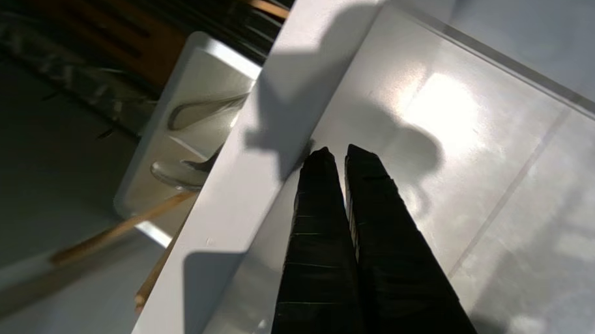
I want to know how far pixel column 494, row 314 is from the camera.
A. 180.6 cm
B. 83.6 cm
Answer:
B
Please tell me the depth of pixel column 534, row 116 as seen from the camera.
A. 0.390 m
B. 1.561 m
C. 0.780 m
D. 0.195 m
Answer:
C
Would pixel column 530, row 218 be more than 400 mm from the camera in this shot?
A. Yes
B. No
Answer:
A
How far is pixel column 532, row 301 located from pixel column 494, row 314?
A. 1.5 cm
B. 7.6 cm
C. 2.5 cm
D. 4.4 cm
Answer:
B
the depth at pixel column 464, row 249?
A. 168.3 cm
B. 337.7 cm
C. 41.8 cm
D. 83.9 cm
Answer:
D
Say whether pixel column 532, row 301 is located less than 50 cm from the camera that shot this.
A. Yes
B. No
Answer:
B
